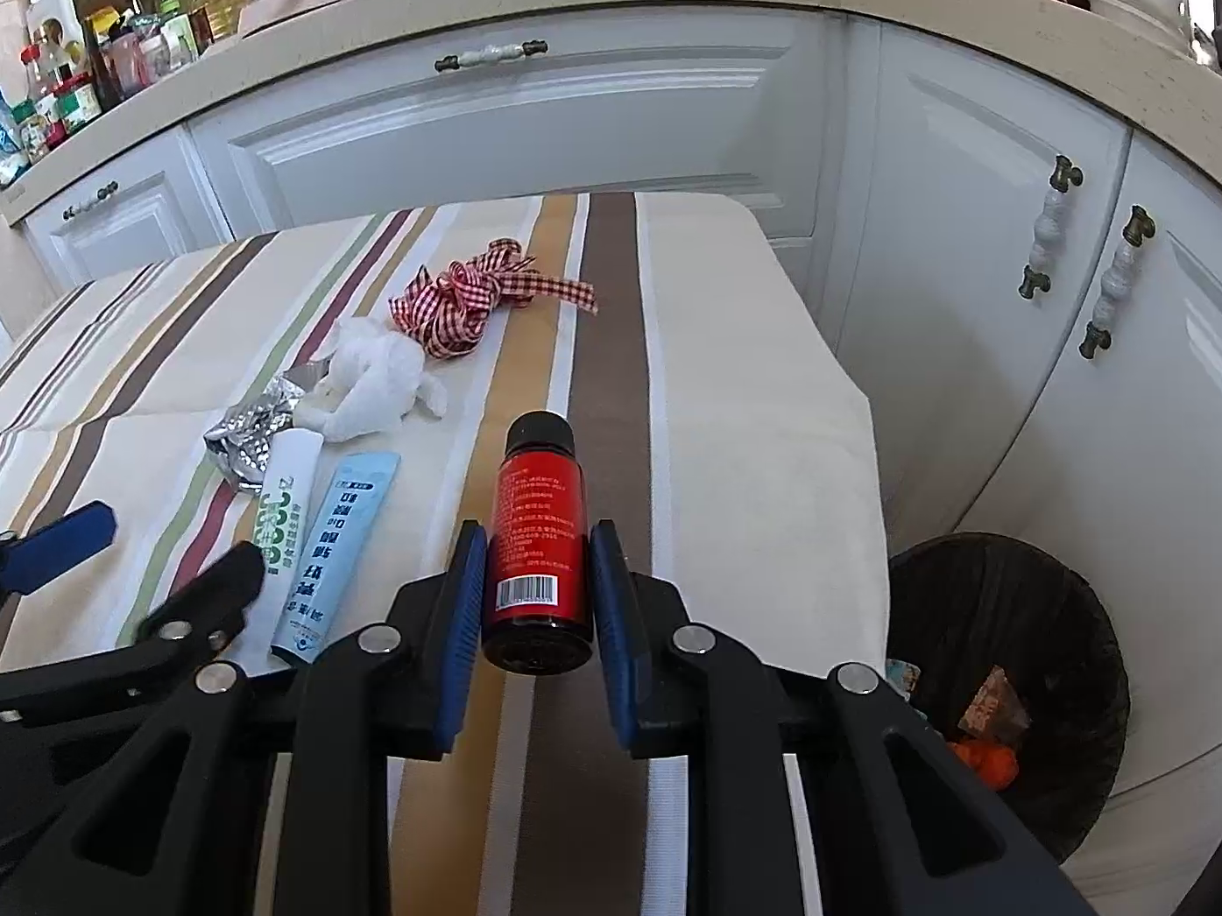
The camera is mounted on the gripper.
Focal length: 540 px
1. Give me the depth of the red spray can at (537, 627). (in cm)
9.6 cm
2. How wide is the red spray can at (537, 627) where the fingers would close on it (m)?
0.021 m
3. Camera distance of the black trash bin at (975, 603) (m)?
0.292 m
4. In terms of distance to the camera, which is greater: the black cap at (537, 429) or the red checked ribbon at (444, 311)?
the red checked ribbon
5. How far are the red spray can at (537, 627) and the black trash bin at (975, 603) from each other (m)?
0.404 m
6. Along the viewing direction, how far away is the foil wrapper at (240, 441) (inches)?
7.2 in
